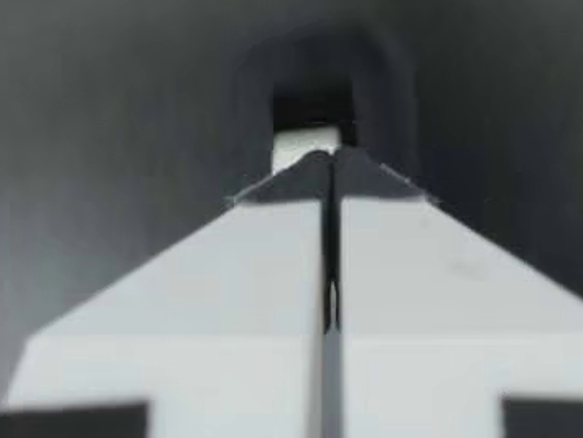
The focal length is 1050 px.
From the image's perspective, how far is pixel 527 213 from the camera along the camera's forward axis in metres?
0.326

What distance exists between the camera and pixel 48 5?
39.4 cm

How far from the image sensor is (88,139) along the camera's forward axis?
1.204 ft

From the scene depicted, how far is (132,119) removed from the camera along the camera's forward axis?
14.43 inches

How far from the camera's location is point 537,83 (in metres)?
0.343

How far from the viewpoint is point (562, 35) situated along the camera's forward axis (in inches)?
13.75

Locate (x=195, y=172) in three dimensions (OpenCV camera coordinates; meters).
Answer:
(-0.032, -0.016, 0.354)

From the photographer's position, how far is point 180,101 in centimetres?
36.6

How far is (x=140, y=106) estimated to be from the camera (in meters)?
0.368

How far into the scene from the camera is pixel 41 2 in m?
0.395

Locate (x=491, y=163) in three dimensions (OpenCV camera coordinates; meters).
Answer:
(0.064, -0.018, 0.335)

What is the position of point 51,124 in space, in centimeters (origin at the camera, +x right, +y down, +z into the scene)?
(-8.5, -3.4, 37.3)
